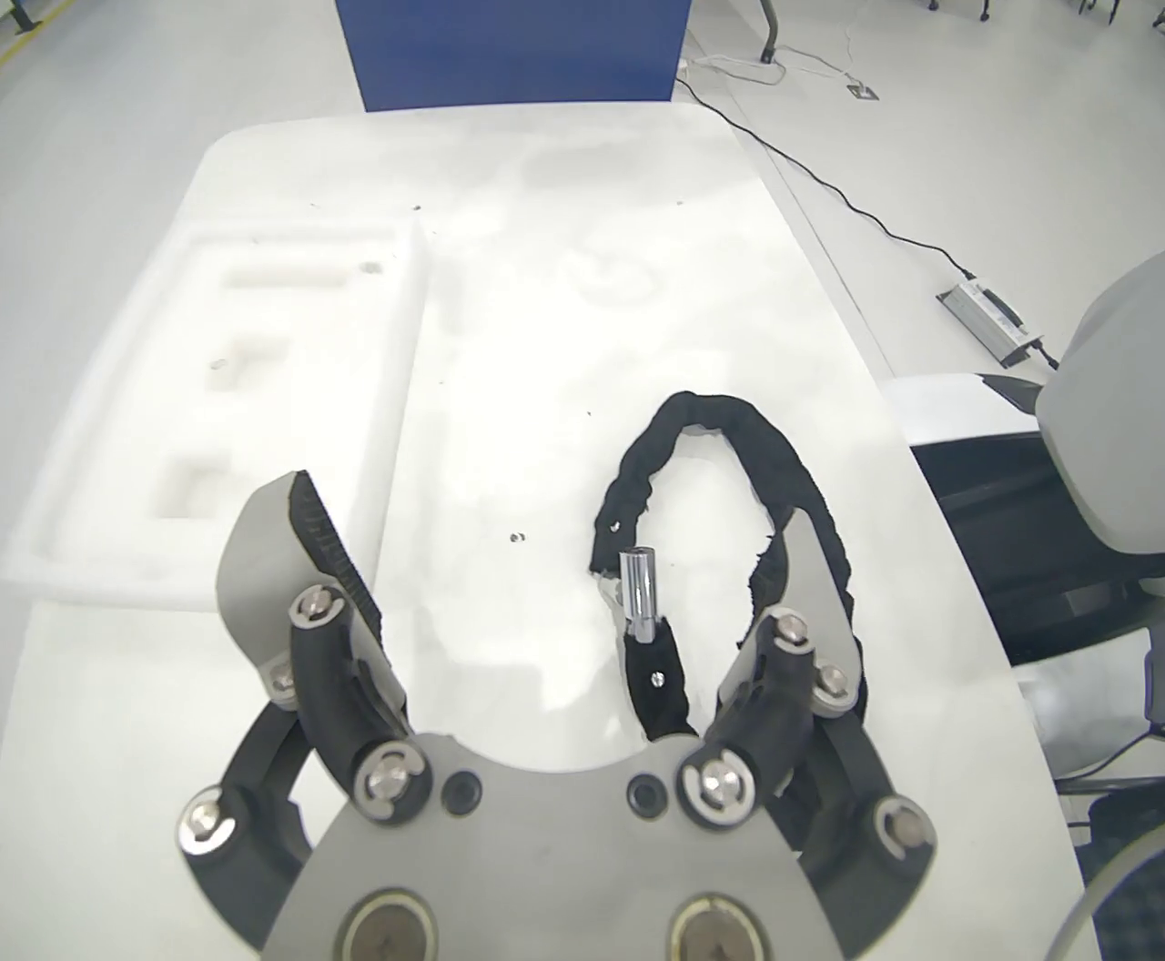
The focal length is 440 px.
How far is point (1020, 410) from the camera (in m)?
0.65
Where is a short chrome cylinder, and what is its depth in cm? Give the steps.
Location: (636, 581)
Opposite edges: (635, 547), (645, 644)
Size in the image = sqrt((645 - 635)^2 + (644 - 547)^2) = 98 px
Actual size: about 5.0 cm
Distance = focal length * actual size / size in the image = 440 * 5.0 / 98 = 22.4 cm
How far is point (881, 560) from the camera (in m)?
0.27
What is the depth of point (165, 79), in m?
1.66
